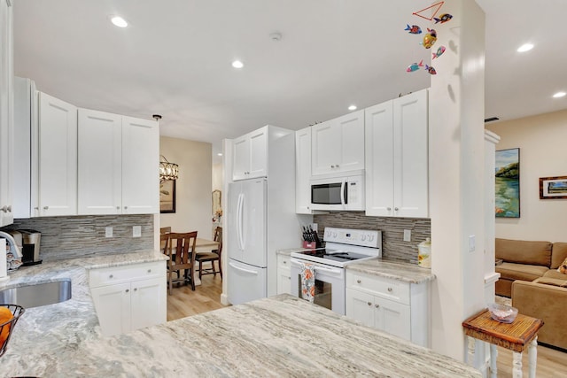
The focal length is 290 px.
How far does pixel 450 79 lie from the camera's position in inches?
81.5

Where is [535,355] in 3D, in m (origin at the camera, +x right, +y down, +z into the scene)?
(1.73, 1.14, 2.00)

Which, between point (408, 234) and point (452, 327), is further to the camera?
point (408, 234)

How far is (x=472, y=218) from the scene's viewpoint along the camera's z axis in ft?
7.01

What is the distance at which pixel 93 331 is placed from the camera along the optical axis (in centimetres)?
118

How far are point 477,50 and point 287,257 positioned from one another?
2539 millimetres

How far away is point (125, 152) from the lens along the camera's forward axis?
294 cm

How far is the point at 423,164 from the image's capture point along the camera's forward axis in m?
2.33

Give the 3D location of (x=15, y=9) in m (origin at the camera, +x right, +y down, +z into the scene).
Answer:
(-1.83, -1.23, 1.99)

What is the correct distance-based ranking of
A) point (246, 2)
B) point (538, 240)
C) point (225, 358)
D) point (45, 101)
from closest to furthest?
point (225, 358), point (246, 2), point (45, 101), point (538, 240)

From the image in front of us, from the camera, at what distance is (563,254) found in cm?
419

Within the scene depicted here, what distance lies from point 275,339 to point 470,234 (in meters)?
1.75

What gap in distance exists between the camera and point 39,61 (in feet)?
8.96

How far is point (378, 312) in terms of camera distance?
2.34m

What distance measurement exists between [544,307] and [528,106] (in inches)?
113

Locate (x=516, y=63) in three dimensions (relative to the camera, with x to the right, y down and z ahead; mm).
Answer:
(2271, -1228, 2850)

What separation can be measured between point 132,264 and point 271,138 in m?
1.95

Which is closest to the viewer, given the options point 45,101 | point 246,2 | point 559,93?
point 246,2

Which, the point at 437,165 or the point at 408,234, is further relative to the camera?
the point at 408,234

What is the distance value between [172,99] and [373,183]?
8.95ft

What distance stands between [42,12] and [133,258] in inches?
80.1

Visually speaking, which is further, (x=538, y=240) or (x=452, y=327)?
(x=538, y=240)

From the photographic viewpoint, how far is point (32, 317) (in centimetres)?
131
